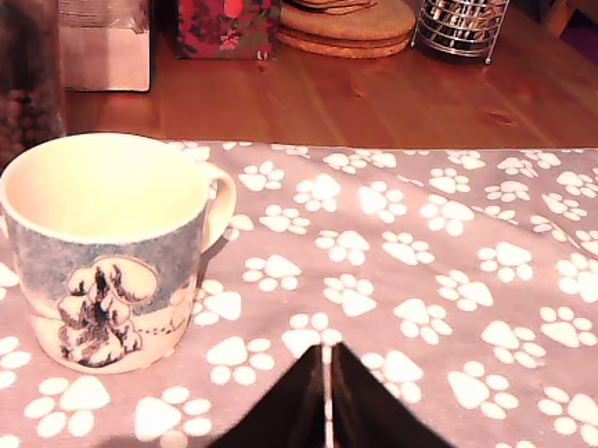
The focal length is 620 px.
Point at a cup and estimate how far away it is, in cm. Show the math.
Pixel: (112, 216)
Endpoints: (50, 356), (140, 137)
Size in the image = √((140 - 50)² + (356 - 137)²) = 237 px
Physical size ≈ 10.3 cm
Depth = focal length × physical size / size in the image = 620 × 10.3 / 237 = 26.9 cm
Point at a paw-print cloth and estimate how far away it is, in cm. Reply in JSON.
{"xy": [540, 299], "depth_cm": 34.8}
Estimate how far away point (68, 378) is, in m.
0.27
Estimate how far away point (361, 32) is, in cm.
60.0
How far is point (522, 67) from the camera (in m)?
0.65
